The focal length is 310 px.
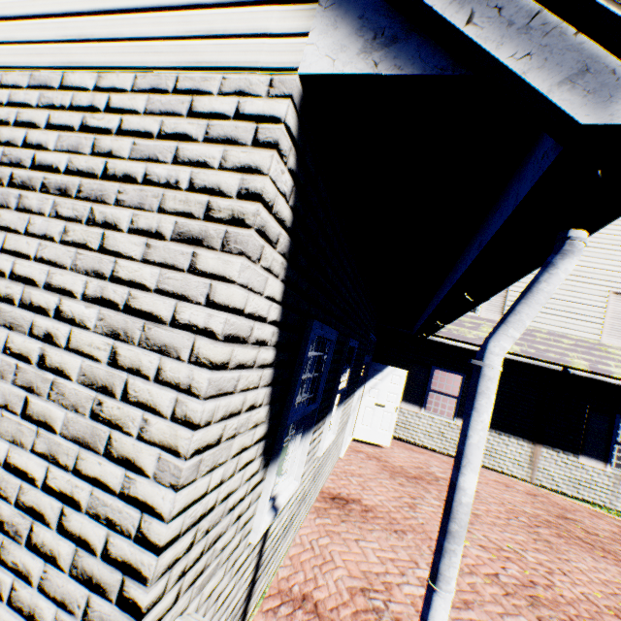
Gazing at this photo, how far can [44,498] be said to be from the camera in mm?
1322

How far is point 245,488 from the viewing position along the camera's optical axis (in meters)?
1.84

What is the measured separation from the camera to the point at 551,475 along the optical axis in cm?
900

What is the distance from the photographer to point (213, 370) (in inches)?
48.1

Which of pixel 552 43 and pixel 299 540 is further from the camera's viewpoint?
pixel 299 540

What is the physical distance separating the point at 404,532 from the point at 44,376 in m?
5.18

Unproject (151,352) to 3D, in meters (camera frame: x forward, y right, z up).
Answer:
(1.29, -0.66, -0.18)

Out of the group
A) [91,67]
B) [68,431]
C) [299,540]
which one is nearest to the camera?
[68,431]

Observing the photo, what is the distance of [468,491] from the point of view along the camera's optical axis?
1.40m

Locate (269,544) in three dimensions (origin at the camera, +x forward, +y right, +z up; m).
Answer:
(2.71, -0.36, -2.05)

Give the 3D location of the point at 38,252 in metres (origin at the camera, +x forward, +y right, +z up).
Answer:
(1.55, -1.36, 0.29)

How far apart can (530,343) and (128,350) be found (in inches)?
414

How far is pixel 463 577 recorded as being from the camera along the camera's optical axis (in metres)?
3.94

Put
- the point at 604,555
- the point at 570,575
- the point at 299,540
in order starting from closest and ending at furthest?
the point at 299,540 → the point at 570,575 → the point at 604,555

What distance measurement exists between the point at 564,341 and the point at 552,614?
766cm

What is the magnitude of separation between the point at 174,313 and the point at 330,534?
425 cm

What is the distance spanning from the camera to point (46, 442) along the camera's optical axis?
1363mm

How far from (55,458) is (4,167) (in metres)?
1.60

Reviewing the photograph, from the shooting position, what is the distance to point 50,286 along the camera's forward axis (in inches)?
58.9

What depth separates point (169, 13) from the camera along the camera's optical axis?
1.57 m

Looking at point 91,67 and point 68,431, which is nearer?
point 68,431

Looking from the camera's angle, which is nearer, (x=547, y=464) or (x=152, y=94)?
(x=152, y=94)

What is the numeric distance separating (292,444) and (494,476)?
8.52m
